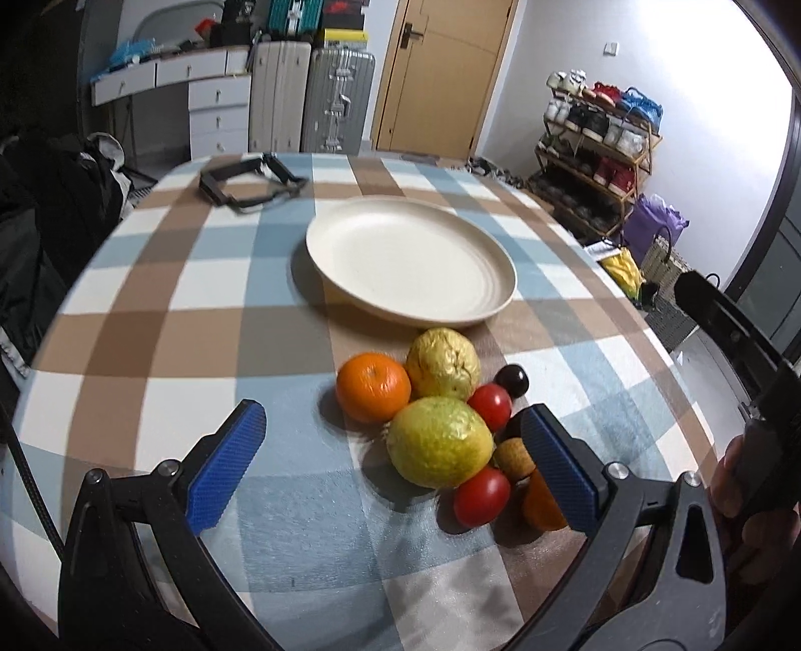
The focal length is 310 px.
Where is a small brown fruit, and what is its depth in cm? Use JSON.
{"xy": [513, 456], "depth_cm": 14.8}
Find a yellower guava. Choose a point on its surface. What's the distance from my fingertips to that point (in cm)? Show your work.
Where the fingertips would meet: at (391, 395), depth ≈ 13.1 cm
Yellower guava: at (442, 364), depth ≈ 16.2 cm
Ahead = object depth - fingertip depth = 16.2 - 13.1 = 3.1 cm
Right of the fingertips ≈ 2.7 cm
Down from the fingertips ≈ -0.8 cm
Total distance = √(ahead² + right² + down²) = √(3.1² + 2.7² + (-0.8)²) = 4.2 cm
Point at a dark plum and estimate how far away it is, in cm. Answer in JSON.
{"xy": [512, 379], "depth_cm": 19.5}
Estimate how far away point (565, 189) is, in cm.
149.0
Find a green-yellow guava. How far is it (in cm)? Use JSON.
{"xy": [439, 442], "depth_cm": 12.6}
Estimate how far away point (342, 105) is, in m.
1.383
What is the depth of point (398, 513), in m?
0.138
